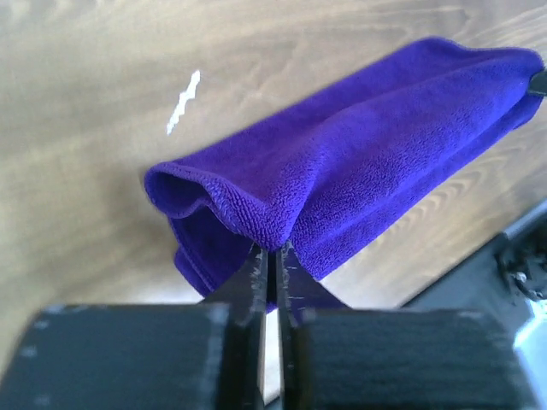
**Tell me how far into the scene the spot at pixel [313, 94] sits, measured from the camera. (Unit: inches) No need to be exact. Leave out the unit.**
11

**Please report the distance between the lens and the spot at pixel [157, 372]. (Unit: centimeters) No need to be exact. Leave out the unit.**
3

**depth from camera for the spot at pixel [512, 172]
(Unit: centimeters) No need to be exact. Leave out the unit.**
41

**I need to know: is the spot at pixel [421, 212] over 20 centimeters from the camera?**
Yes

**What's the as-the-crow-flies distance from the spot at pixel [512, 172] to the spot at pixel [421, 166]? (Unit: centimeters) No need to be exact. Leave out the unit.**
29

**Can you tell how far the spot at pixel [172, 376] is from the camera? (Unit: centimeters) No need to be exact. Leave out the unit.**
3

